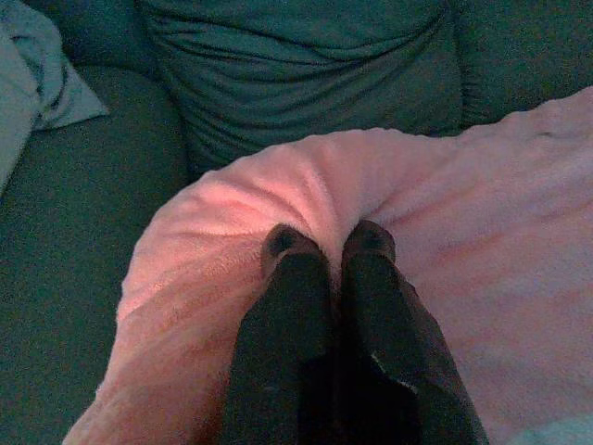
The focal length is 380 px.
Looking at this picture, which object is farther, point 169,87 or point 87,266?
point 169,87

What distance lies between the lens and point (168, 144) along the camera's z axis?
490 millimetres

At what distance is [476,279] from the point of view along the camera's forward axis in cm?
10.2

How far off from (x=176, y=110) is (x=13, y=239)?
1.062 ft

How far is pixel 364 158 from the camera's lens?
11.5 cm

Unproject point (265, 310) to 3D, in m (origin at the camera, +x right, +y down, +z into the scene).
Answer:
(-0.006, 0.015, 0.066)

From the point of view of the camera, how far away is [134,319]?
10.7 centimetres

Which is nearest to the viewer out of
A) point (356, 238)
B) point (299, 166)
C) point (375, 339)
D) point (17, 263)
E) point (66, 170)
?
point (375, 339)

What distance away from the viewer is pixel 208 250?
11.5cm

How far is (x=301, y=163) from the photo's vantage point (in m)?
0.115

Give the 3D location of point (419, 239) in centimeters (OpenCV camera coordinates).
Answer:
(3.5, 0.5, 10.9)

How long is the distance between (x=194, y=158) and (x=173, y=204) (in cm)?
46.9

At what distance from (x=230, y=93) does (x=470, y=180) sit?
1.543 feet

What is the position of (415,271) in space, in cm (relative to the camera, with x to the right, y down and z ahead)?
(3.2, 1.4, 10.3)

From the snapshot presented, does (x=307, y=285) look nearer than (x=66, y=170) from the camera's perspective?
Yes

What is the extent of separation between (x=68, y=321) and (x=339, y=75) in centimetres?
46.3

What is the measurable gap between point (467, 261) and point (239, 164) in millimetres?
80

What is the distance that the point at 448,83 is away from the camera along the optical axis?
2.089 feet

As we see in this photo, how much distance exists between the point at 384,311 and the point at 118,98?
0.510 metres

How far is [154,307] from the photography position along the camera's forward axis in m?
0.107

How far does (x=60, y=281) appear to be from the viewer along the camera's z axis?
27.8 cm

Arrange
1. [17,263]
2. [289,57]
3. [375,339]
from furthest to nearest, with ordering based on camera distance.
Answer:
1. [289,57]
2. [17,263]
3. [375,339]

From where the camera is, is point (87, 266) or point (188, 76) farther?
point (188, 76)
